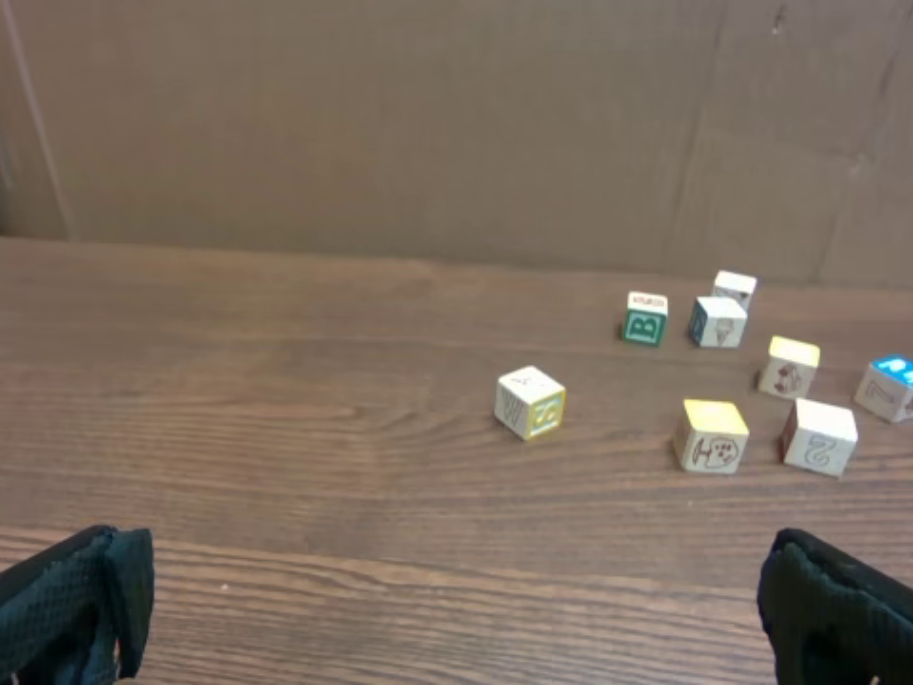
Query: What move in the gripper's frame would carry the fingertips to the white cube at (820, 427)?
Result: The hand-frame displacement from the fingertips to the white cube at (820, 427) is 22.3 centimeters to the right, 12.6 centimeters down and 22.5 centimeters forward.
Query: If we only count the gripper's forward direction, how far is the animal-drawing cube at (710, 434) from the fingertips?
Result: 22.0 centimeters from the fingertips.
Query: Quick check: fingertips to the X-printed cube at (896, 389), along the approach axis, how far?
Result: I'd say 27.5 centimeters.
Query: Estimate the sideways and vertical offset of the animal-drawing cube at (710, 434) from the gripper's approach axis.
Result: To line the gripper up with the animal-drawing cube at (710, 434) in its own frame, it should move 15.7 centimeters to the right and 12.7 centimeters down.
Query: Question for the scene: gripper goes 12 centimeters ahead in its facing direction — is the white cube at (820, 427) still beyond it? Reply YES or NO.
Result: YES
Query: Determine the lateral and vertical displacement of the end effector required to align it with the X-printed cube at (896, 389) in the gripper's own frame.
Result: The in-plane displacement from the gripper axis to the X-printed cube at (896, 389) amounts to 30.3 centimeters to the right and 13.0 centimeters down.
